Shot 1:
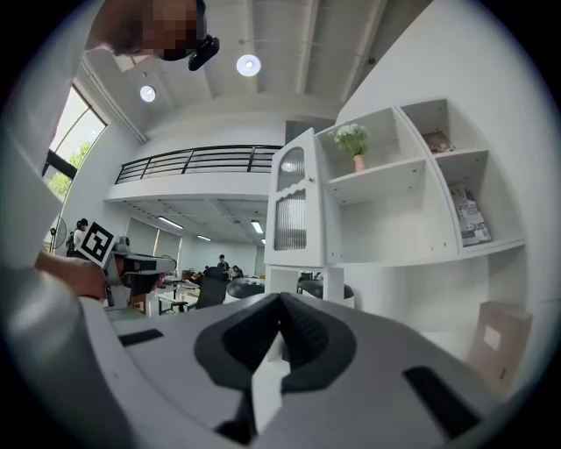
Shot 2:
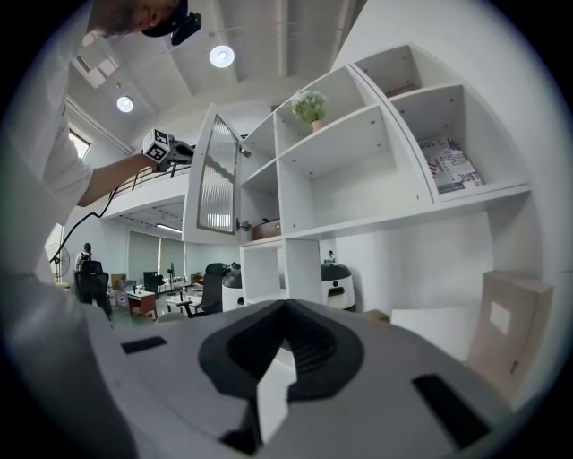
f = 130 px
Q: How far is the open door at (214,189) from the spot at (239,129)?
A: approximately 3.09 m
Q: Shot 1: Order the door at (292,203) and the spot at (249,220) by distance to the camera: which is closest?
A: the door at (292,203)
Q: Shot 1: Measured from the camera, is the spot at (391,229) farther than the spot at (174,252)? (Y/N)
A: N
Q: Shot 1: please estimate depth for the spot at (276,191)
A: approximately 0.65 m
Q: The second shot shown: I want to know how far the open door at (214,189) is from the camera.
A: approximately 0.52 m
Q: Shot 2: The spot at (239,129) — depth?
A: approximately 2.57 m
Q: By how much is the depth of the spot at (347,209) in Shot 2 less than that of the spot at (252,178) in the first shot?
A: 1.68 m
